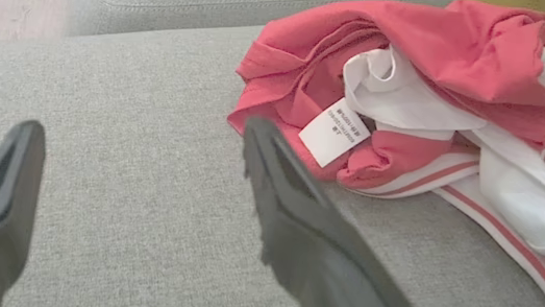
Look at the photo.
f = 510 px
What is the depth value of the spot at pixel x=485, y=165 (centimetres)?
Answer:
28.7 centimetres
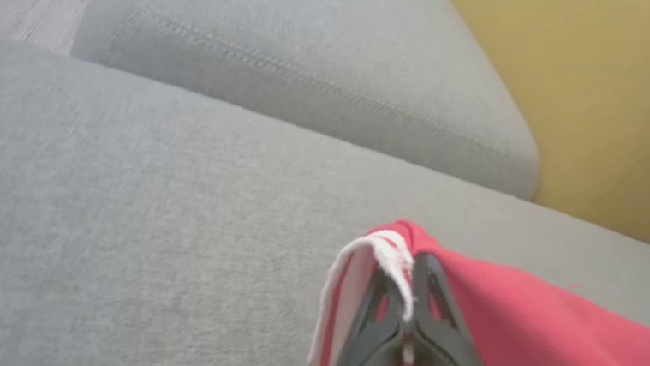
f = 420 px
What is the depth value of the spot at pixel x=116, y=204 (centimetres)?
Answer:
18.6 centimetres
